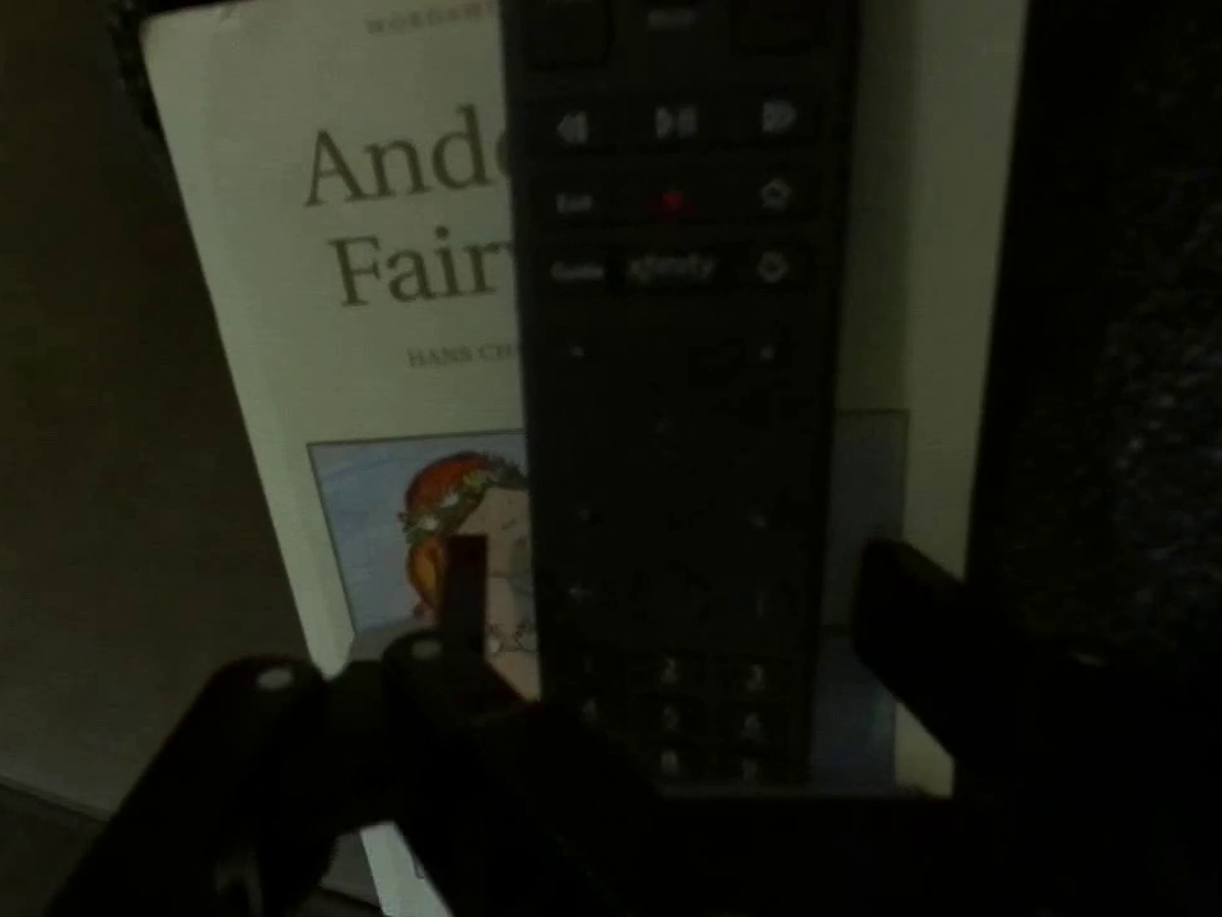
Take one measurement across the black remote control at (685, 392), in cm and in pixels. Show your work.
Real size ~ 4.1 cm
Endpoints: (523, 392), (833, 392)
Size in pixels = 833 - 523 = 310 px
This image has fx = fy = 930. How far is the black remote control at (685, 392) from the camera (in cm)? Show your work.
Depth = focal length * real size / size in pixels = 930 * 4.1 / 310 = 12.3 cm
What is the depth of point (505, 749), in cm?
9.3
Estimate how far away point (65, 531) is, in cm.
21.9
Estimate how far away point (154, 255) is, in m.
0.195
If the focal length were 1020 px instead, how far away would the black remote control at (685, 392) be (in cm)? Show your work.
Depth = focal length * real size / size in pixels = 1020 * 4.1 / 310 = 13.5 cm
